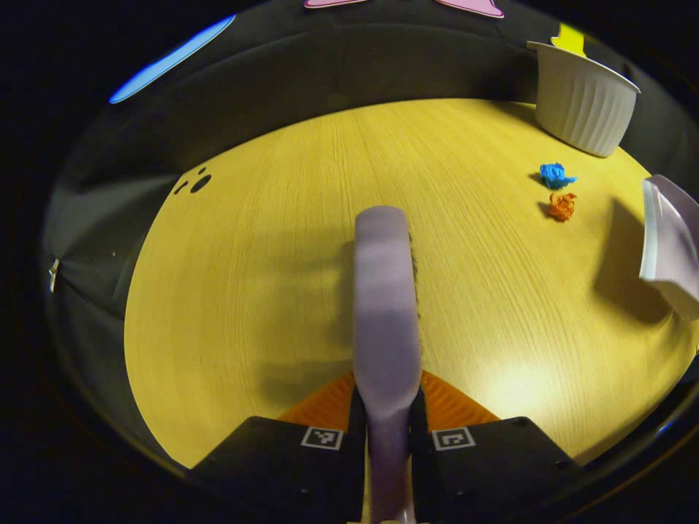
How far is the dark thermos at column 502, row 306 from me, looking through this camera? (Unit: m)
This photo doesn't show any dark thermos.
What is the depth value of the wooden desktop at column 269, row 291? (Unit: m)
0.204m
What's the distance from my viewpoint to the spot at column 450, row 145? (Unit: m)
0.254m
